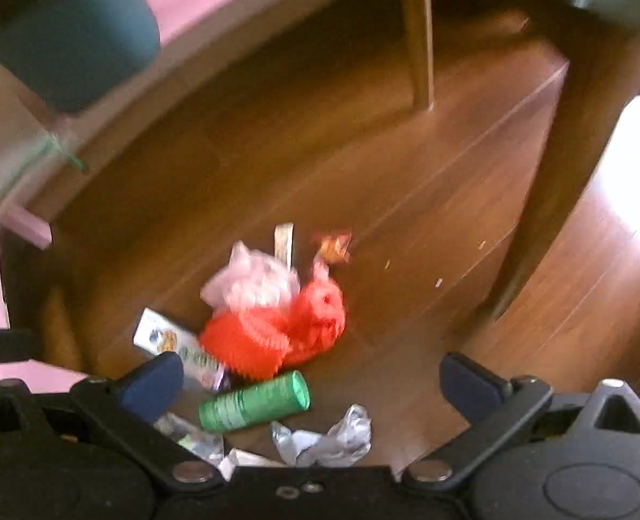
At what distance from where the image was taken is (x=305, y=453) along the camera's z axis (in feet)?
1.570

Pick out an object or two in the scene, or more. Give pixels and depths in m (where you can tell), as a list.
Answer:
- green tube (254, 402): 0.485 m
- green strip (18, 176): 0.472 m
- dark teal bin (63, 24): 0.356 m
- red mesh bag (292, 329)
- crumpled pink-white wrapper (249, 281): 0.525 m

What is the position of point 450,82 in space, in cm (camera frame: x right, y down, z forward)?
(24.8, -33.7, 67.8)

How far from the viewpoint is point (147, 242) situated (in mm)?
721

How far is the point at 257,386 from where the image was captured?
0.498 meters

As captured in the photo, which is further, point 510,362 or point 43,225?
point 43,225

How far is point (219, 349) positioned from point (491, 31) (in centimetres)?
82.1

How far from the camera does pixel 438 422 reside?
0.465m

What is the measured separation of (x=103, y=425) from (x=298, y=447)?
1.548 feet

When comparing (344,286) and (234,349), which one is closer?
(234,349)

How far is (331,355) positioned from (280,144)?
400mm

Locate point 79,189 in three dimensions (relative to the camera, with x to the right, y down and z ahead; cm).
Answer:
(-58.7, -17.5, 84.2)

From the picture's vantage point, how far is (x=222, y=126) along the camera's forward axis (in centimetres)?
78.9

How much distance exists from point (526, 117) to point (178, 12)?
628 mm

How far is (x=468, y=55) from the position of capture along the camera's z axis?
695 mm

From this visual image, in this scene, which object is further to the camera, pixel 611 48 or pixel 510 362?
pixel 510 362

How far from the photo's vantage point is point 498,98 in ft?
2.091

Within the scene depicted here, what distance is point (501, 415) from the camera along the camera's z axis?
7.2 cm
